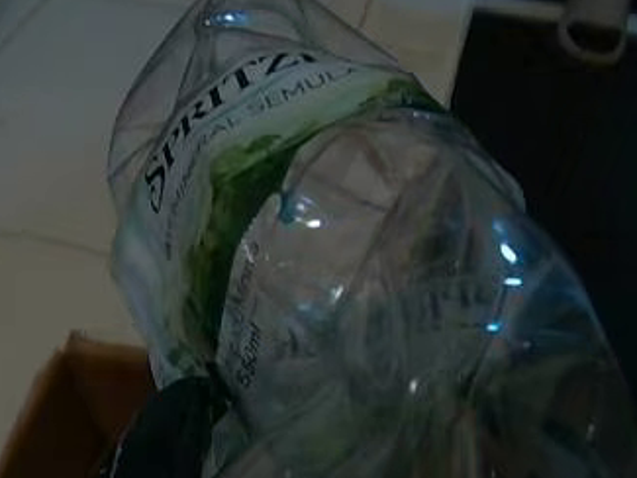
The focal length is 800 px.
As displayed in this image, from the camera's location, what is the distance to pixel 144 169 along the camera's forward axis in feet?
0.399

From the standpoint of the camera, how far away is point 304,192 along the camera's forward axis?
91mm

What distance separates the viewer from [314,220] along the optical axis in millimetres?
89

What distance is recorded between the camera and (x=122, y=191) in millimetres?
137

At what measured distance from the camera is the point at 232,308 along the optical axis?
3.63 inches

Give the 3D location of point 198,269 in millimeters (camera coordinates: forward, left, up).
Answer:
(102, 15, -4)

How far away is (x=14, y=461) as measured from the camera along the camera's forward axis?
0.614 metres

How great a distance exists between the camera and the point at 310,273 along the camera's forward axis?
0.283 ft

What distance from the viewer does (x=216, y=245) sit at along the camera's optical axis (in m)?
0.099

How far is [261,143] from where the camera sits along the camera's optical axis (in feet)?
0.329

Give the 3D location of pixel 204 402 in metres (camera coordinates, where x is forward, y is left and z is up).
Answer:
(0.095, 0.014, -0.020)

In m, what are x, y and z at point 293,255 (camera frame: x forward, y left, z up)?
(0.088, 0.003, -0.002)
